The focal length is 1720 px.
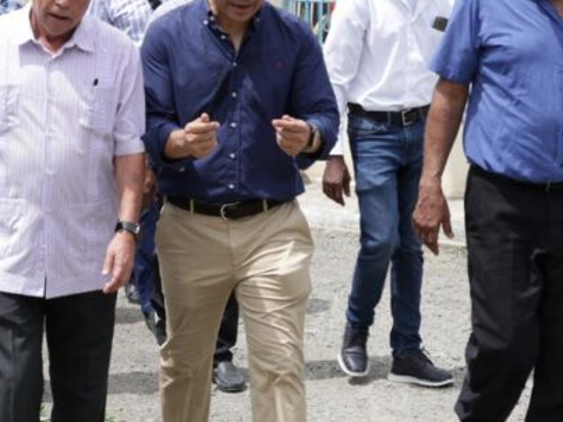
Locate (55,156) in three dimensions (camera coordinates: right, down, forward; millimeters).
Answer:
(-681, -163, 5161)

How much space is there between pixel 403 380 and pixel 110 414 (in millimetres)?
1292

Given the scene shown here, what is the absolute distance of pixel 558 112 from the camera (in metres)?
5.45

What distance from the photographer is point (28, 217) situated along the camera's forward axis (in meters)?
5.17

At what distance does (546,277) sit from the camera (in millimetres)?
5605

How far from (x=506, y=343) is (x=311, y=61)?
1.10 m

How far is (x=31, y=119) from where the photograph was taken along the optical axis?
203 inches

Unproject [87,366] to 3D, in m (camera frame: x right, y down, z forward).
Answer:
(-0.60, 0.48, 5.34)

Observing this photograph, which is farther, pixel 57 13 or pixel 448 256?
pixel 448 256

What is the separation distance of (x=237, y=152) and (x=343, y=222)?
6.10 m

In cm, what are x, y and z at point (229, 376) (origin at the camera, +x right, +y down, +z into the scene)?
(-22, 71, 739)

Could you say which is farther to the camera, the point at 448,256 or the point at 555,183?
the point at 448,256

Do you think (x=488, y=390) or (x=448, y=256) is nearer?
(x=488, y=390)

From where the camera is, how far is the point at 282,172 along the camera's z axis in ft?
18.0

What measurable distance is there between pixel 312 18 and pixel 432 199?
7670 mm

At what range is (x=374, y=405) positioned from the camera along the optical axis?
716cm

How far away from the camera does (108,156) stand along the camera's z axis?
207 inches

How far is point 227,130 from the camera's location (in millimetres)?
5407

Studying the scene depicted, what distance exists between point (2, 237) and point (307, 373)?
2805mm

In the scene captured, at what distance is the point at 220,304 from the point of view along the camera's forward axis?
555 cm

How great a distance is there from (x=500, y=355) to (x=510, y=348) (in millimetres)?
48
